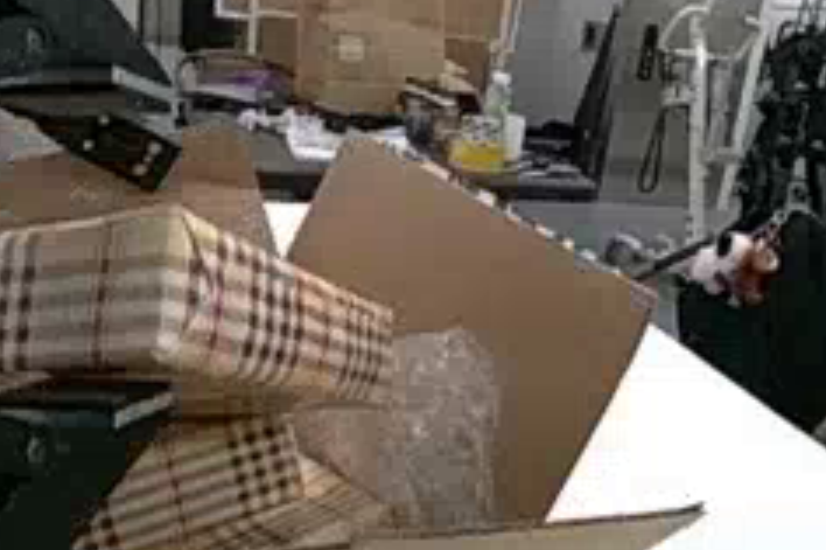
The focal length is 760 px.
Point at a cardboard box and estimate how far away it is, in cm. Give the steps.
Position in the image: (369, 43)
Edge pixels: (299, 45), (442, 45)
Apparent size = 442 − 299 = 143 px
Real size ≈ 35.8 cm
Depth = focal length × real size / apparent size = 760 × 35.8 / 143 = 190.3 cm
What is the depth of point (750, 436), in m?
0.491
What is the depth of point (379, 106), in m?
1.876
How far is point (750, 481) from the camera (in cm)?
43.9
